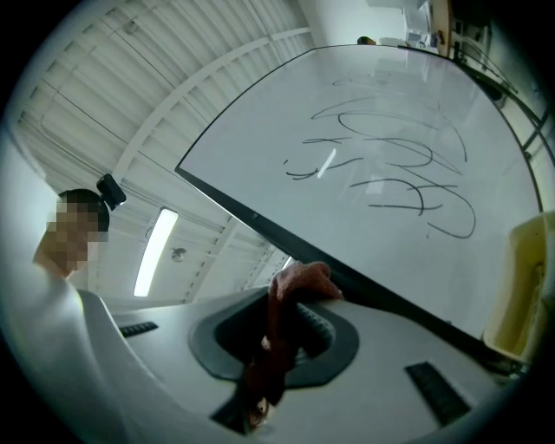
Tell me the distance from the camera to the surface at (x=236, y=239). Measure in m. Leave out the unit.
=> 2.5
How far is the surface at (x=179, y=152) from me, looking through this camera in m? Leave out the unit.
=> 1.2
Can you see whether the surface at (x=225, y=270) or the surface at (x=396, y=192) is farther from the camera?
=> surface at (x=225, y=270)
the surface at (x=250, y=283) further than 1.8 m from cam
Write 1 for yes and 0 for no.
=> 1
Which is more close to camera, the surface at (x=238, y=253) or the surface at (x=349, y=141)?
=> surface at (x=349, y=141)
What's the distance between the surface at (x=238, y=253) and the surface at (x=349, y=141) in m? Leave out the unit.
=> 2.8
